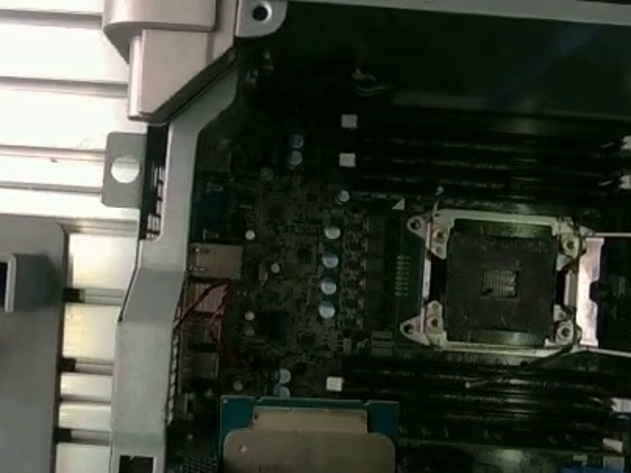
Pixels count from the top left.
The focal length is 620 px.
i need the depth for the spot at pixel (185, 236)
196 millimetres

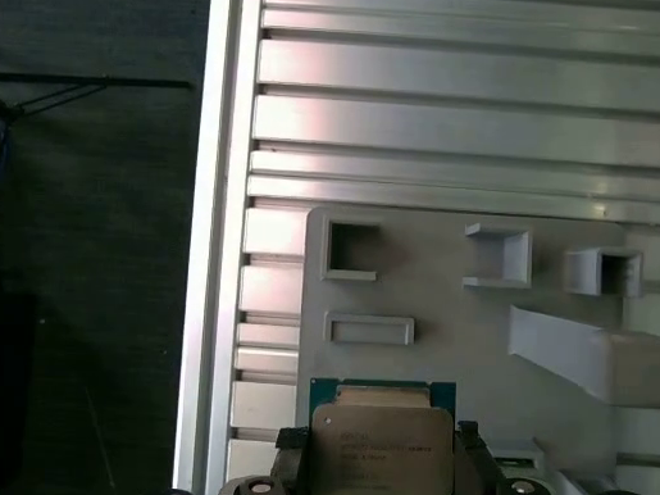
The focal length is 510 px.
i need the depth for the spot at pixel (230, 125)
365 millimetres

